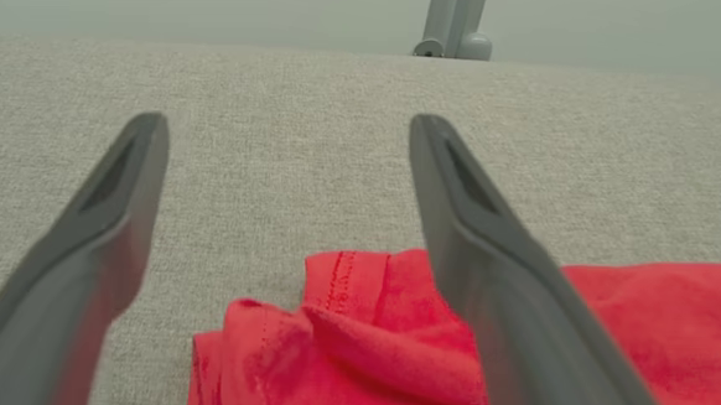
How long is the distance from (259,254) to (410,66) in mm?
219

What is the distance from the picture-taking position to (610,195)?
1.043ft

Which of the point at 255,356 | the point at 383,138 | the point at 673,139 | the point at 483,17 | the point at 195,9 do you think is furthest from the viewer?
the point at 483,17

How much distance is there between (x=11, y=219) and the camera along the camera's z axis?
245 millimetres

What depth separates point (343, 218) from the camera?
276 millimetres

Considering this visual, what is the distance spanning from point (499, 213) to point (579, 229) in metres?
0.221

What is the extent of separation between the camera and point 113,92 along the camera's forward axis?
328 mm

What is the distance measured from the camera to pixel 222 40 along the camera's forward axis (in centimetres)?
70.7

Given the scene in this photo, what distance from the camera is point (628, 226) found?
302mm

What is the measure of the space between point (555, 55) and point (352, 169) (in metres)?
0.571

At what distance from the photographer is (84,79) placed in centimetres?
33.6

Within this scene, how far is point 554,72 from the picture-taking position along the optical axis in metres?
0.440

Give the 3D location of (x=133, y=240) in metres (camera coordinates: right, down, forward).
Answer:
(-0.031, 0.005, 0.081)

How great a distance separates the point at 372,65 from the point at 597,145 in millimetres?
148

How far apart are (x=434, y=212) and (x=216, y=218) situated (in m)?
0.183

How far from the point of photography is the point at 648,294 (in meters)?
0.235

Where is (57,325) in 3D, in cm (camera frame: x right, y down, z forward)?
(-3.3, 1.4, 6.5)

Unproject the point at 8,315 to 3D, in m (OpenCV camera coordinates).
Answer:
(-0.038, 0.013, 0.063)

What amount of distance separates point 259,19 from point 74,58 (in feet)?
1.206

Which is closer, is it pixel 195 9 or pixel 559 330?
pixel 559 330

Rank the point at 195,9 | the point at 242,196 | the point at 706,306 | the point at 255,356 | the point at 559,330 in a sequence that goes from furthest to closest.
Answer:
the point at 195,9 → the point at 242,196 → the point at 706,306 → the point at 255,356 → the point at 559,330

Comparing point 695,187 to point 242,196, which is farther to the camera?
point 695,187

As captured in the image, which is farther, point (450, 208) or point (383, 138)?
point (383, 138)
